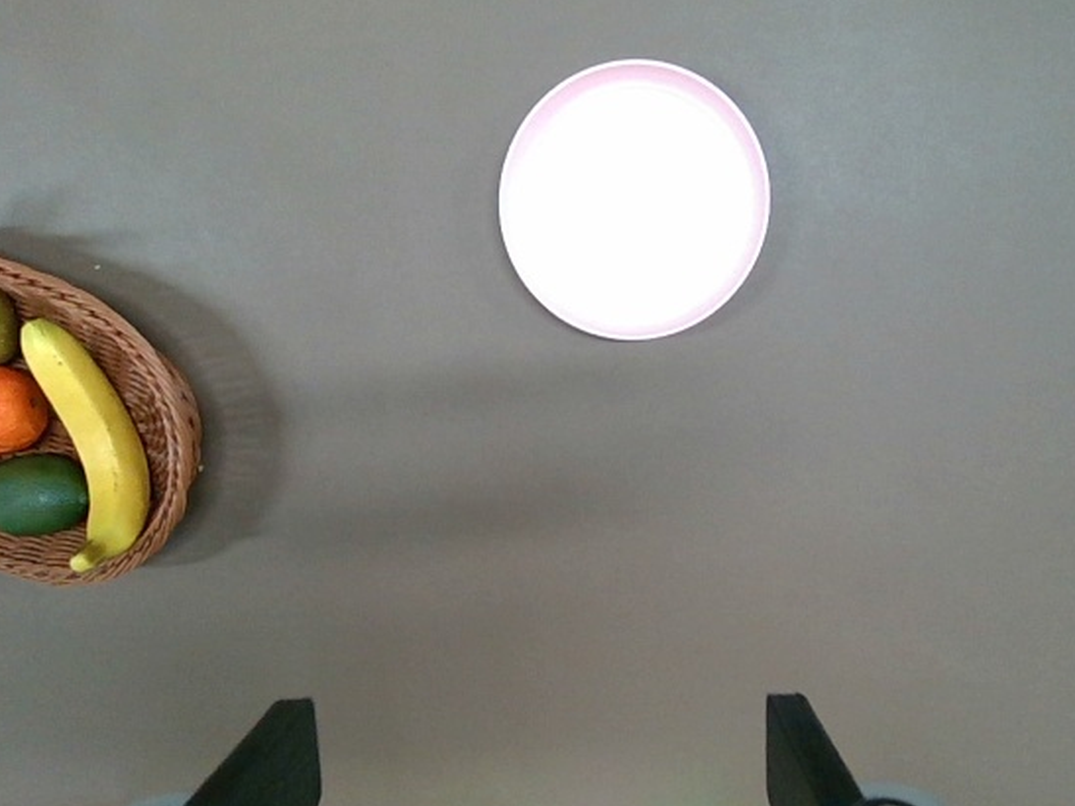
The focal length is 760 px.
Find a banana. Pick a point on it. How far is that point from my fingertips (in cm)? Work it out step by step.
Where the fingertips would meet: at (541, 708), depth ≈ 16.4 cm
Banana: at (83, 398), depth ≈ 57.8 cm
Ahead = object depth − fingertip depth = 57.8 − 16.4 = 41.4 cm
Right of the fingertips ≈ -37.9 cm
Down from the fingertips ≈ -8.6 cm
Total distance = √(ahead² + right² + down²) = √(41.4² + (-37.9)² + (-8.6)²) = 56.8 cm
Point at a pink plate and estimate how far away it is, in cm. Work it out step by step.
Position in the image: (633, 177)
Edge pixels: (634, 61), (634, 339)
Size in the image = 339 − 61 = 278 px
Real size ≈ 19.7 cm
Distance = focal length × real size ÷ size in the image = 760 × 19.7 ÷ 278 = 53.9 cm
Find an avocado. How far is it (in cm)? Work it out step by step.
Position in the image: (30, 496)
Edge pixels: (32, 455), (32, 533)
Size in the image = 533 − 455 = 78 px
Real size ≈ 6.2 cm
Distance = focal length × real size ÷ size in the image = 760 × 6.2 ÷ 78 = 60.4 cm
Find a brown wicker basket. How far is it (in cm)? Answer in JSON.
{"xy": [158, 394], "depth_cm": 55.7}
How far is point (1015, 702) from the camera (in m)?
0.652
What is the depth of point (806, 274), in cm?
57.9
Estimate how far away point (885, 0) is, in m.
0.532
